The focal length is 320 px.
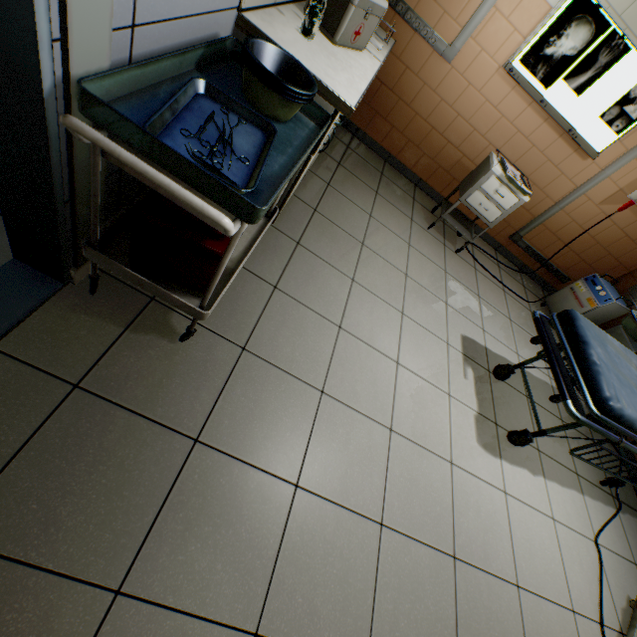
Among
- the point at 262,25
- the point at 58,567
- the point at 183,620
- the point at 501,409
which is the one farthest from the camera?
the point at 501,409

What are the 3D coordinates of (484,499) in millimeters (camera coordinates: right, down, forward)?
(1054, 1149, 2025)

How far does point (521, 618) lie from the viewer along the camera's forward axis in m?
1.73

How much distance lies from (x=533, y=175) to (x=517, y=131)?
22.6 inches

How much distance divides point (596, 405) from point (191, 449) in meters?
2.18

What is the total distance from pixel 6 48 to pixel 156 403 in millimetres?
1145

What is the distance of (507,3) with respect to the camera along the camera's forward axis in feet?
9.37

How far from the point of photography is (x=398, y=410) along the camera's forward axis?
2.02 meters

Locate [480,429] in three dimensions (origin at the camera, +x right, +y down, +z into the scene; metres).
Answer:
(1.19, 0.82, 2.35)

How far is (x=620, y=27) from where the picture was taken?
2.79 meters

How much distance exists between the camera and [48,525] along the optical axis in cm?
100

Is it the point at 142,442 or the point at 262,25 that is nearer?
the point at 142,442

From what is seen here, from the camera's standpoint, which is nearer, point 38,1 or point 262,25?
point 38,1

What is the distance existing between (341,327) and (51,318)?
4.91ft

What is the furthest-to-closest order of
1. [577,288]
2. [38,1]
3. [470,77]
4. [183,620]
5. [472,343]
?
[577,288]
[470,77]
[472,343]
[183,620]
[38,1]

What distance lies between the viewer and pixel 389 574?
58.2 inches

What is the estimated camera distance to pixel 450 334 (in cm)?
279

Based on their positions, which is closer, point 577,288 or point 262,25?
point 262,25

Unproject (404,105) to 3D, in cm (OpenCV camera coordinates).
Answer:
(97, -240, 358)

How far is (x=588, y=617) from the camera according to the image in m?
1.98

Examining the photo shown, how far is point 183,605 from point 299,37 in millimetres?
2514

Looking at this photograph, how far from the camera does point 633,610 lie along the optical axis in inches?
83.4

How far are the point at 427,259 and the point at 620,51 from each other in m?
2.39
